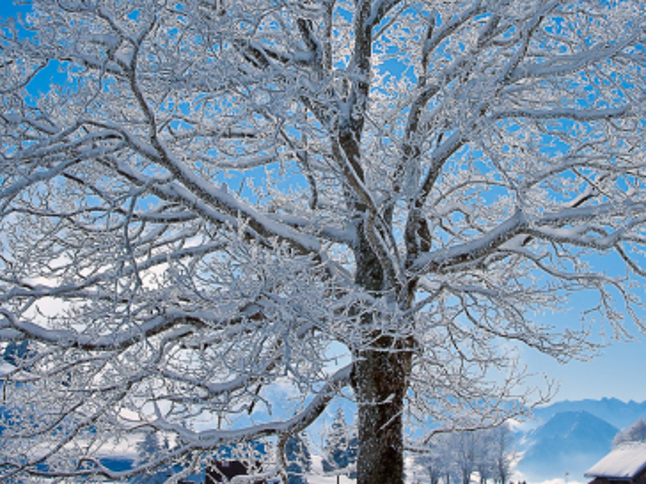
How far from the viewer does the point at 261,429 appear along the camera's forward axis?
7.15 m

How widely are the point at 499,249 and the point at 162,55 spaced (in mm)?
4295

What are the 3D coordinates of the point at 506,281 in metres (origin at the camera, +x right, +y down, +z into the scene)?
(2.37, 0.46, 8.47)

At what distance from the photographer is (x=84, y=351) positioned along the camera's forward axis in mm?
6886

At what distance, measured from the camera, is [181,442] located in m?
6.82

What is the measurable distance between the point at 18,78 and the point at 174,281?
2.28 metres

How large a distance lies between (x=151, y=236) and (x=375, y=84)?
3.36 metres

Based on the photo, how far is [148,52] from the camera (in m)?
5.79

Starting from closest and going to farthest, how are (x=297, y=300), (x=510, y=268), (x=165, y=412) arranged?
(x=297, y=300), (x=165, y=412), (x=510, y=268)

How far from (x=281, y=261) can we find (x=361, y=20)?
3.47 meters

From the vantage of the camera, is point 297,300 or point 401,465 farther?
point 401,465

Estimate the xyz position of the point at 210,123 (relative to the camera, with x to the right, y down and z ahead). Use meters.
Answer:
(-1.27, -1.37, 7.31)

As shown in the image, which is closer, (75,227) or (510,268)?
(75,227)

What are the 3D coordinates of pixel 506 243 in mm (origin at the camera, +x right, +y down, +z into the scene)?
(2153, -11, 7648)

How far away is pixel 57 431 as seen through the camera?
712 centimetres

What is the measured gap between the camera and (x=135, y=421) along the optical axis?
7.03 metres

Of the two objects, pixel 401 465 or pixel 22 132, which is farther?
pixel 401 465

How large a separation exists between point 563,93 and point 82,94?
17.0 ft

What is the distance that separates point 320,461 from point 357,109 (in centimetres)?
575

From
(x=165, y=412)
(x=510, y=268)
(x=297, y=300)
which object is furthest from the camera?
(x=510, y=268)

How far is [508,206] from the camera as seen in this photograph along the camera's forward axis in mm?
8757

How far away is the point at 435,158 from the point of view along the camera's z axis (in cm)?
699

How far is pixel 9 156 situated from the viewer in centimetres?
585
